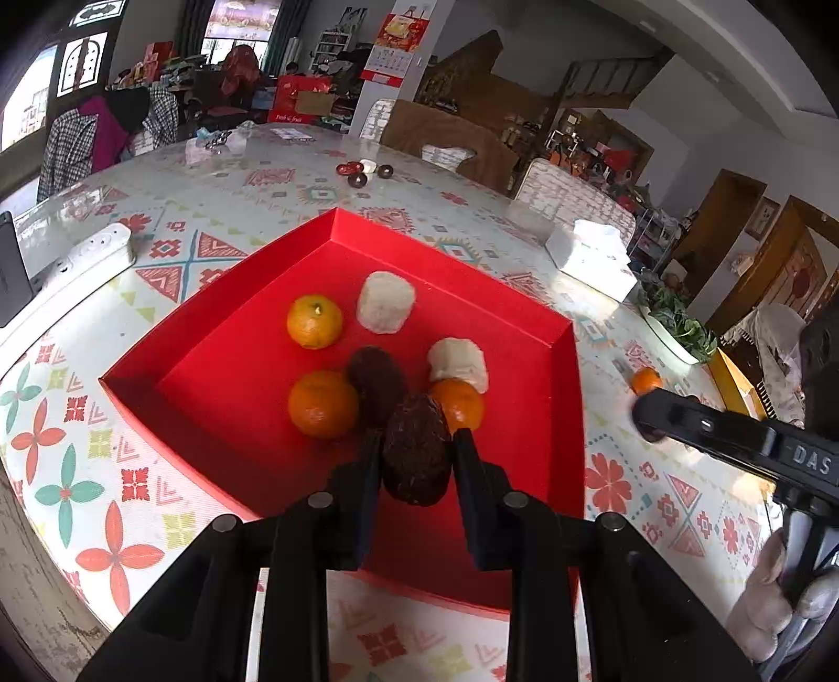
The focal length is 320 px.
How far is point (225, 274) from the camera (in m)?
0.16
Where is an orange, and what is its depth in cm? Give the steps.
Location: (321, 398)
Edge pixels: (323, 370), (323, 438)
Span in the image = 438 - 370 = 68 px
Physical span ~ 3.2 cm
Distance from the camera = focal length * physical span / span in the image = 320 * 3.2 / 68 = 15.1 cm
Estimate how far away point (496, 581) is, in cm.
12.7
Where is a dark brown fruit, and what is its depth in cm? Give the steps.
Location: (415, 450)
Edge pixels: (382, 450), (449, 450)
Span in the image = 449 - 382 = 67 px
Physical span ~ 2.3 cm
Distance from the camera = focal length * physical span / span in the image = 320 * 2.3 / 67 = 11.0 cm
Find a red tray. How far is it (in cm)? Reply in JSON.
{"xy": [202, 387], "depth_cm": 14.5}
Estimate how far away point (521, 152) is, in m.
2.78
